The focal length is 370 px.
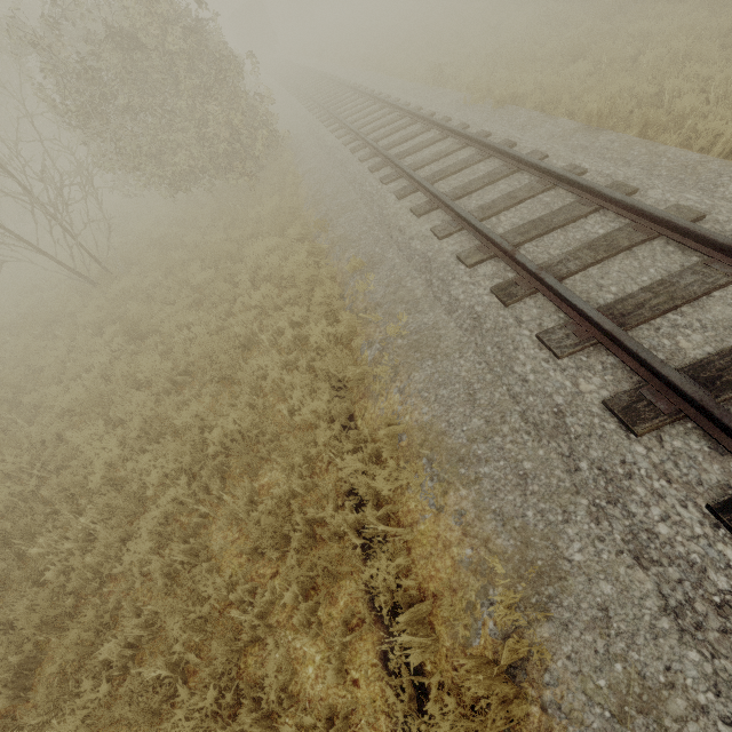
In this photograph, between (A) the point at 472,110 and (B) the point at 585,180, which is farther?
(A) the point at 472,110

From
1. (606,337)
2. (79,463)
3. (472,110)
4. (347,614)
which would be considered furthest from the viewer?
(472,110)

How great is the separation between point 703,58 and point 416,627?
38.6 ft

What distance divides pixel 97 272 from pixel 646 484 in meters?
14.1

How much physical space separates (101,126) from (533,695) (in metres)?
12.8

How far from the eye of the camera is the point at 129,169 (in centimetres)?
1041

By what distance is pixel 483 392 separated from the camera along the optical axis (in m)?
3.89

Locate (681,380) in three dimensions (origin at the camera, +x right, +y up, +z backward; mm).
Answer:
(2502, -114, -2906)

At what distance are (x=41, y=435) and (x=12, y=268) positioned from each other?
46.4 ft

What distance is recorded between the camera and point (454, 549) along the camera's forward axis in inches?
125

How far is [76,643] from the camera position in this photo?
13.2 ft

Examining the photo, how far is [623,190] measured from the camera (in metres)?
5.01

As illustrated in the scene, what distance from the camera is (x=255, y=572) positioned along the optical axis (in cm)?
400

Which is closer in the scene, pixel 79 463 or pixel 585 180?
pixel 585 180

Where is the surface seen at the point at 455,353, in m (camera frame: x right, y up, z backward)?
(1.07, 0.14, -4.36)

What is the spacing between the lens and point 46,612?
4.30 m

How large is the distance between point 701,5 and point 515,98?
232 inches

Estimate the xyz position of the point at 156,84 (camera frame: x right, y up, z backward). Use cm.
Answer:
(-563, 756, -982)

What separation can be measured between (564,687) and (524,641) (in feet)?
0.98

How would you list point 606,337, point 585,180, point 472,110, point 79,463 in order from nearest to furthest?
point 606,337 → point 585,180 → point 79,463 → point 472,110

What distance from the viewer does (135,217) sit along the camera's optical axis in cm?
1473

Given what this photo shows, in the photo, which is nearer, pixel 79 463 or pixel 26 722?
pixel 26 722
